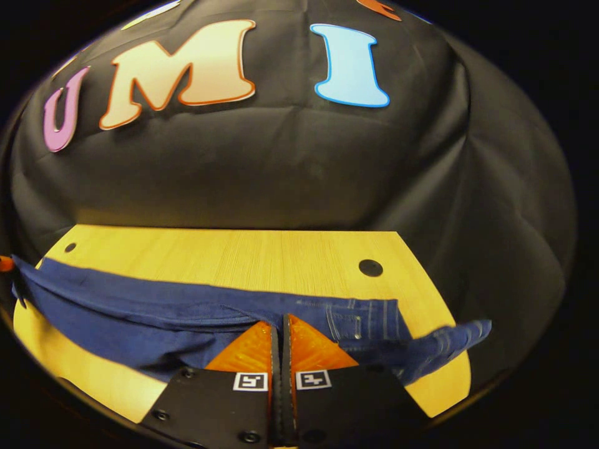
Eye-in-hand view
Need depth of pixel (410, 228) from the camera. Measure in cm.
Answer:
about 57.6 cm
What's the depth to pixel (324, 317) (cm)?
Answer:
about 25.9 cm
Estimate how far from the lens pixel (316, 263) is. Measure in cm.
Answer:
about 38.2 cm
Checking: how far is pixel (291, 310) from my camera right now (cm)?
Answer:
about 26.7 cm
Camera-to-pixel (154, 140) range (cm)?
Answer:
about 29.4 cm
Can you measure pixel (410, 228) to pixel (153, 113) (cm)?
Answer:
about 76.1 cm
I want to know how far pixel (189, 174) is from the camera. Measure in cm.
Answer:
about 36.5 cm
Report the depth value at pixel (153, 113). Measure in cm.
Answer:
about 25.9 cm
